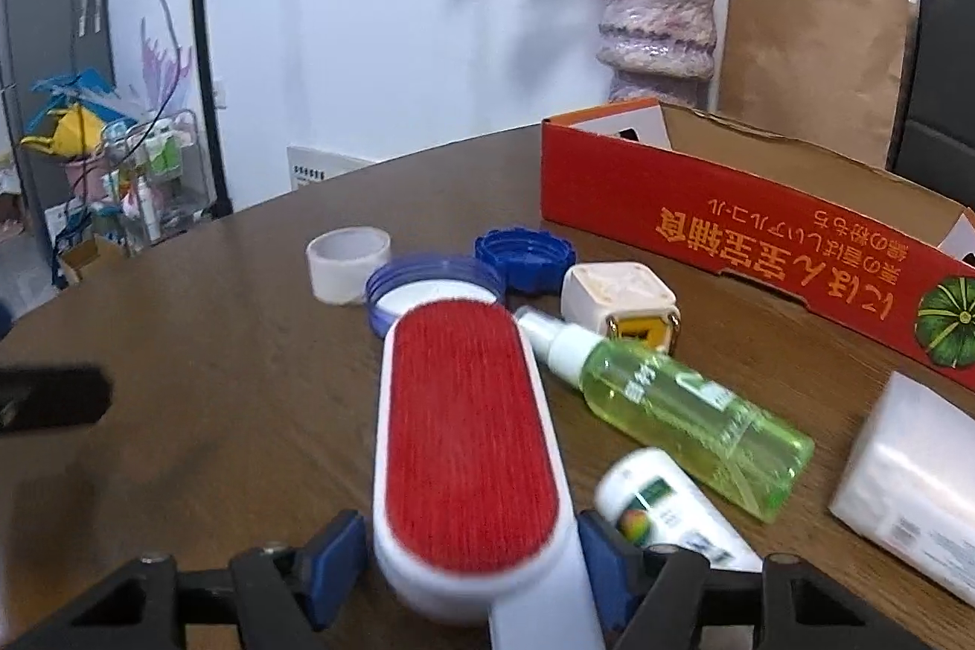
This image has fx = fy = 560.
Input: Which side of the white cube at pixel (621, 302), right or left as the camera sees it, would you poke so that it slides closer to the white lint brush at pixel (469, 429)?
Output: right
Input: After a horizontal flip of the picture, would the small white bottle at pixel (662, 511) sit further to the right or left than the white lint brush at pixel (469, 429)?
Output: left
